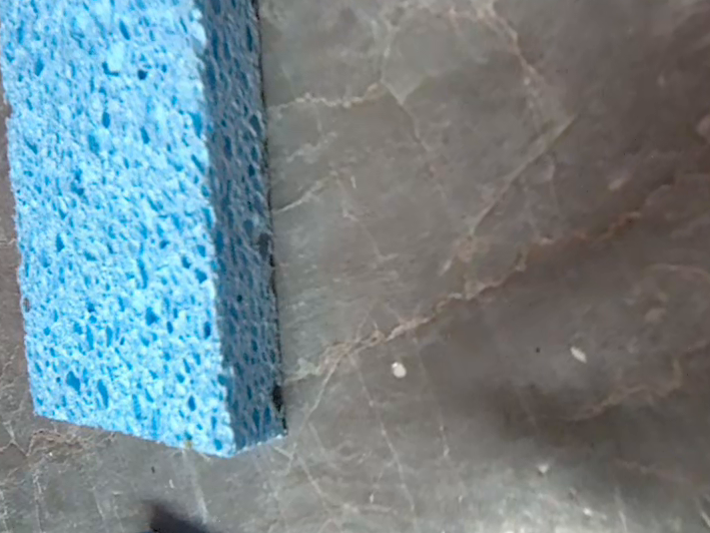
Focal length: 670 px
Looking at this photo, what's the depth of the spot at pixel column 399, row 114? (Unit: m) Digits only. Answer: 0.129
For this image, determine the depth of the spot at pixel column 2, row 366. (Unit: m) Digits only. Answer: 0.238
Would the spot at pixel column 579, row 126 be farther from the viewpoint than the spot at pixel column 357, row 360? (yes/no) Answer: no
Measure the spot at pixel column 357, row 360 to the spot at pixel column 399, row 114, straight line. (Unit: m) Digits only. Answer: 0.047
What is the range offset of the spot at pixel column 158, row 389 behind the spot at pixel column 473, row 518? (Unit: m) Digits only. Answer: 0.035
Give me the range from the camera to the spot at pixel column 181, row 303. (Unit: m) Digits only. Answer: 0.151
